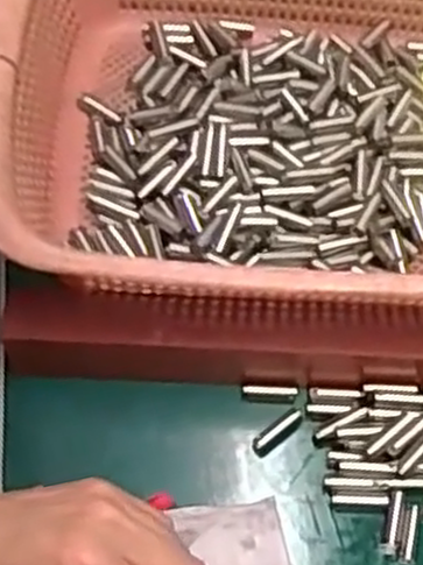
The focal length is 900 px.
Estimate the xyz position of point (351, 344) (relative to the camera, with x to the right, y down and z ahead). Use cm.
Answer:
(6.0, 2.6, 38.3)

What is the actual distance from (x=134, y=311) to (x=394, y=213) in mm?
139

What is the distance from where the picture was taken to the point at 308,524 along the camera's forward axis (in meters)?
0.384

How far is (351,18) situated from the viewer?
0.508 meters

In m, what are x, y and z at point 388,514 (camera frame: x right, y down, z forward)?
(0.077, 0.101, 0.381)

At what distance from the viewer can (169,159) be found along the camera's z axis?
446mm

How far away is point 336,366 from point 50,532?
16.0 cm

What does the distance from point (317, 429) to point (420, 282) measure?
3.44 inches

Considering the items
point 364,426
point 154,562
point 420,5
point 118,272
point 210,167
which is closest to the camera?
point 154,562

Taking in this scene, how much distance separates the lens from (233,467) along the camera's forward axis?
1.303ft

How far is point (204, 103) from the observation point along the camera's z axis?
468mm

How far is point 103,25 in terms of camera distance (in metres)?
0.501

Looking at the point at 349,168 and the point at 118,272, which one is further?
the point at 349,168

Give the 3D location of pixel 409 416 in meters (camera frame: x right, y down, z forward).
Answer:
(0.087, 0.059, 0.390)

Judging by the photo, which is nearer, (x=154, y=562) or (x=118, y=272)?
(x=154, y=562)

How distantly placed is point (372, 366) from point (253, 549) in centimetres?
9.9

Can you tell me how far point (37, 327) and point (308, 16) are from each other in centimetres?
24.0

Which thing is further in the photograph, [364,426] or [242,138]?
[242,138]

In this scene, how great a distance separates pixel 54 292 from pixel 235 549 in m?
0.134

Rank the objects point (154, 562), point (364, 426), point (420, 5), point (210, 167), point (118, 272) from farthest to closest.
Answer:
point (420, 5) → point (210, 167) → point (364, 426) → point (118, 272) → point (154, 562)

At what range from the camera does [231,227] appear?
428 millimetres

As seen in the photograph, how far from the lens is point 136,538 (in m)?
0.311

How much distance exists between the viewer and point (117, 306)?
391 mm
